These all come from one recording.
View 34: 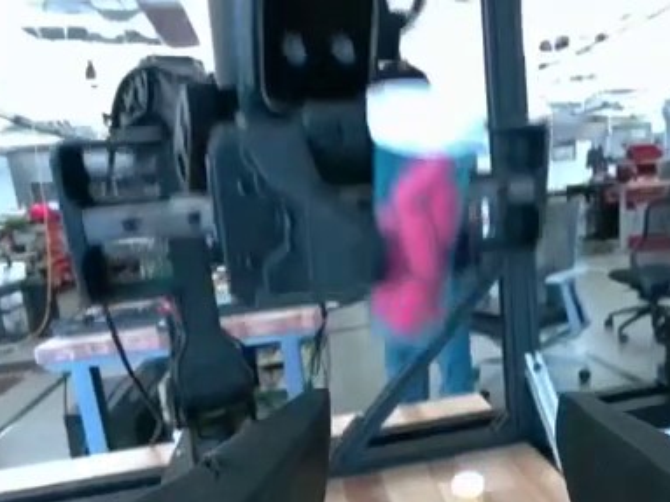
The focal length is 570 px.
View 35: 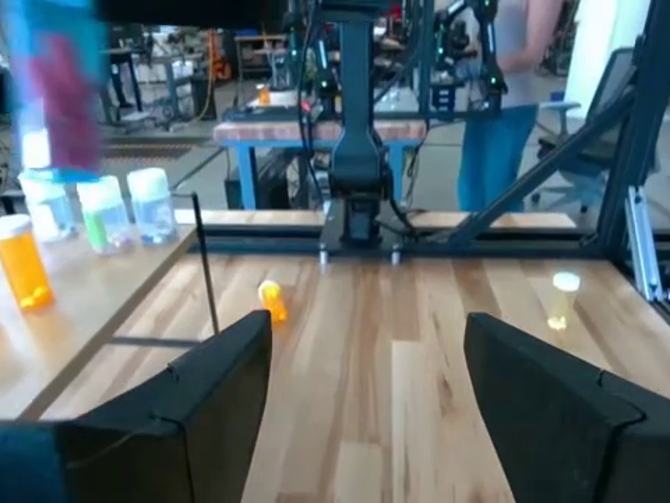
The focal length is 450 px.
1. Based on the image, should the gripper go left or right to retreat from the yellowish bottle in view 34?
left
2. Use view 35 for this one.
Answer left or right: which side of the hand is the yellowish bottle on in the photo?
left
